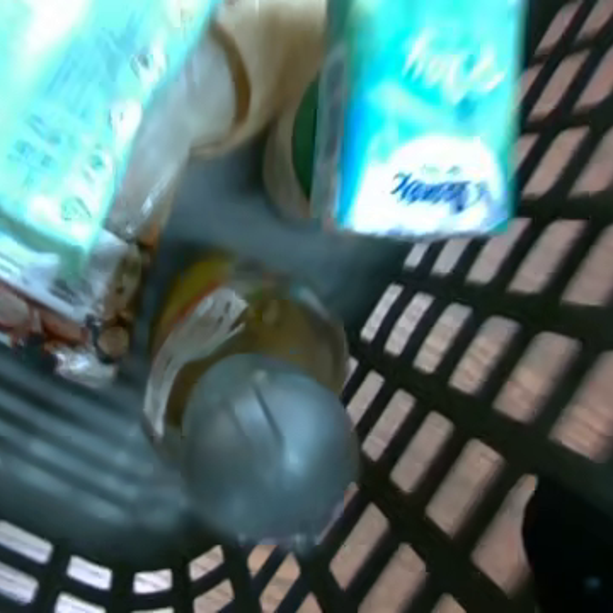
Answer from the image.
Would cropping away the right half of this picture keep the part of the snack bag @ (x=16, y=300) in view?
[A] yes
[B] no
[A]
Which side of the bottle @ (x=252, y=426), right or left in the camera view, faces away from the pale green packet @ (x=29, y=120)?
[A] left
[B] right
[B]
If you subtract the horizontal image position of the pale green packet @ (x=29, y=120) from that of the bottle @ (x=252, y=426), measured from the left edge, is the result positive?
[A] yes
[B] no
[A]
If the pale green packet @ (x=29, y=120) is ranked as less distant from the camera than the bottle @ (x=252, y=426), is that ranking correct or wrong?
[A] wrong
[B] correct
[A]
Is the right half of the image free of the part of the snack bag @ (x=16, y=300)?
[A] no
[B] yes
[B]
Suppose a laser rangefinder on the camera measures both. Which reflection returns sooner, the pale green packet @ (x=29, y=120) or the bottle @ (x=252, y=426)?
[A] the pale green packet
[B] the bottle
[B]
